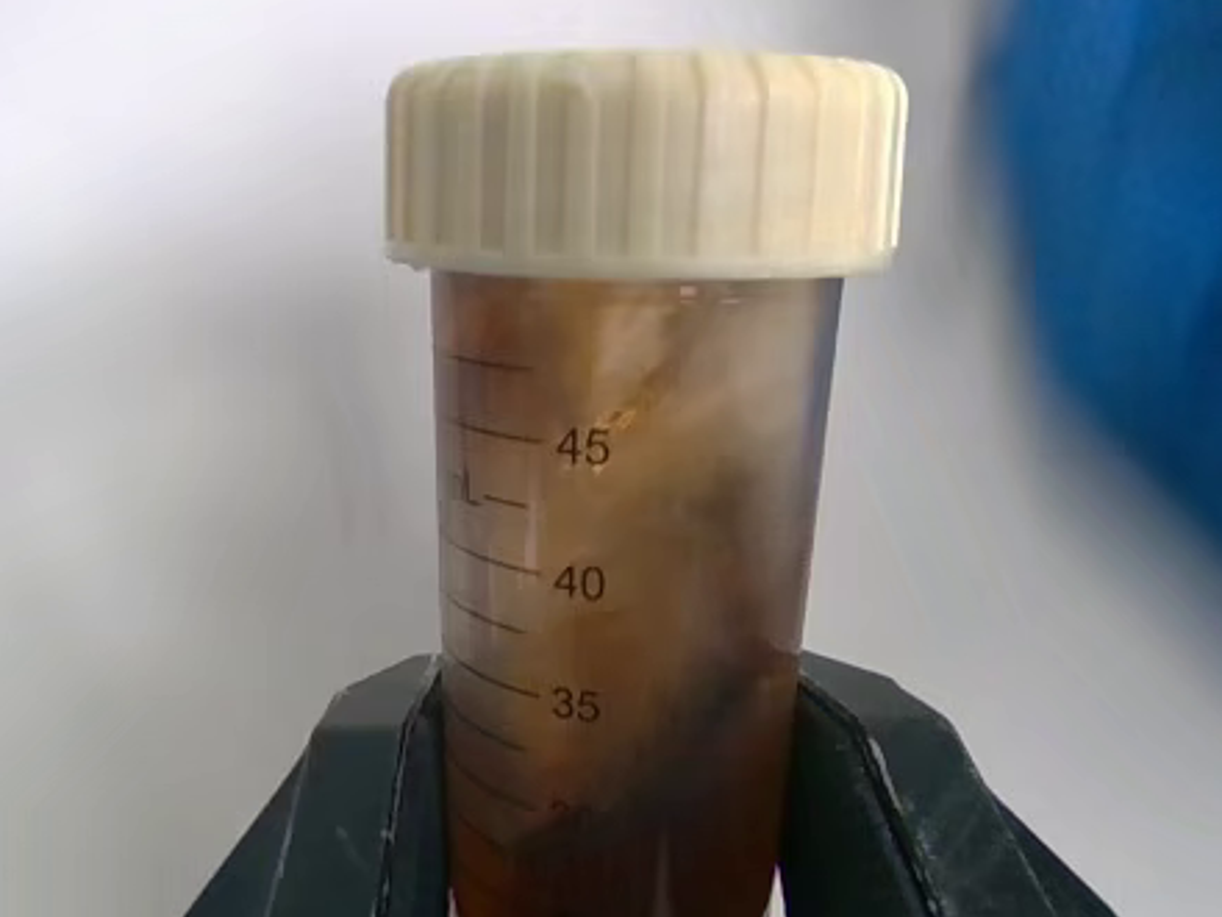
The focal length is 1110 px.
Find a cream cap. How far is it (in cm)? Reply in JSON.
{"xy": [542, 165], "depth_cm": 6.4}
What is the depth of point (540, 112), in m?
0.064
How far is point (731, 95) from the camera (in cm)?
6.2
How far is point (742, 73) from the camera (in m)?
0.062
